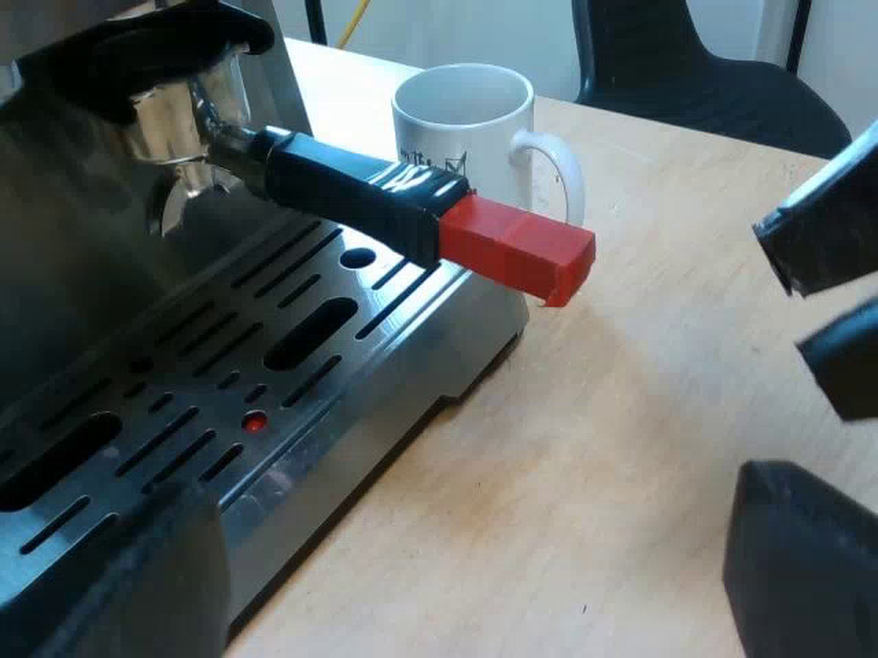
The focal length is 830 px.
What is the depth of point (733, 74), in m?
1.056
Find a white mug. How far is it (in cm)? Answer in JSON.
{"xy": [449, 130], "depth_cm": 44.5}
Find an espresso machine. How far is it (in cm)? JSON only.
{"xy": [217, 339], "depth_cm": 38.1}
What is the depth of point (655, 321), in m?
0.461
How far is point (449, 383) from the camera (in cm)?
39.2
